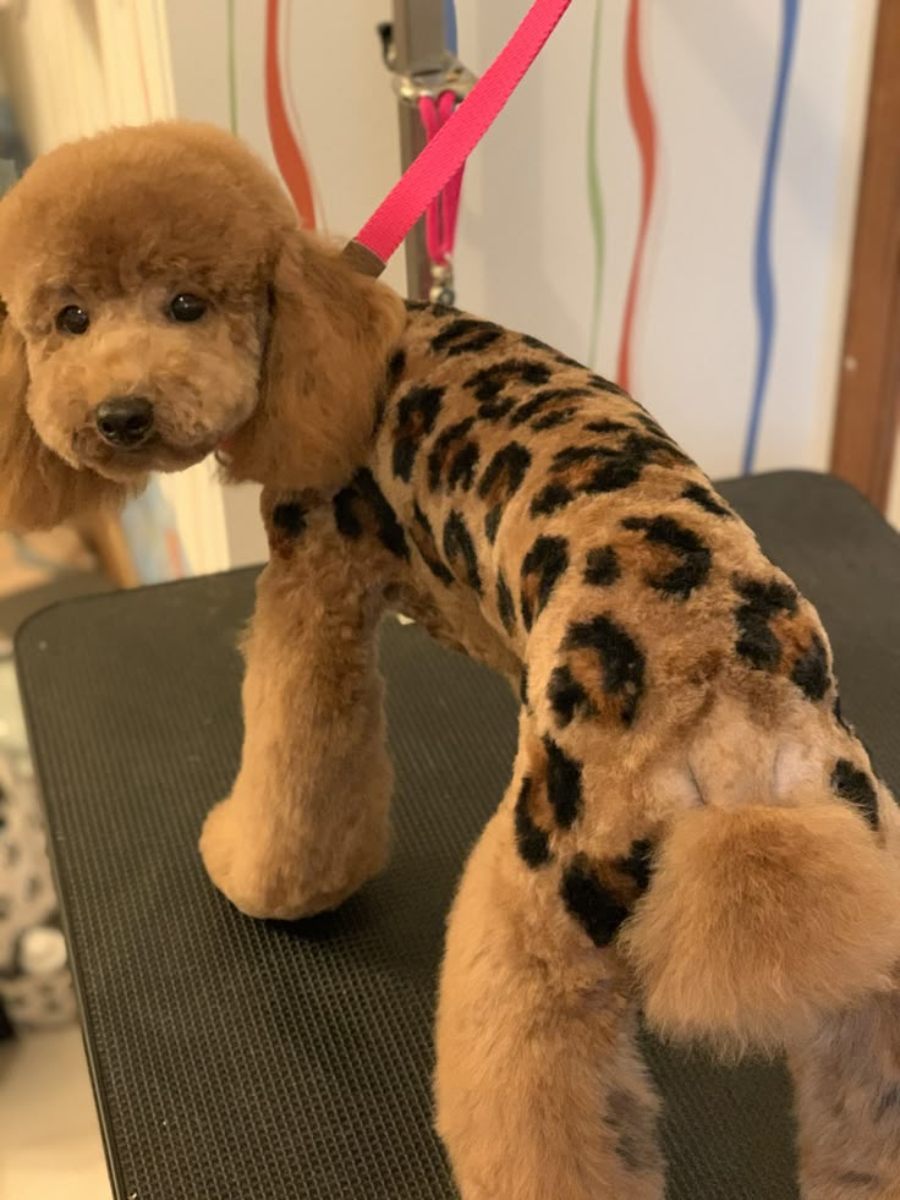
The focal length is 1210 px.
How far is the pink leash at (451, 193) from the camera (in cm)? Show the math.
Edge pixels: (440, 92), (442, 266)
Physical size ≈ 13.2 cm
Apparent size = sqrt((442 - 440)^2 + (266 - 92)^2) = 174 px
Distance = focal length * physical size / apparent size = 1210 * 13.2 / 174 = 91.8 cm
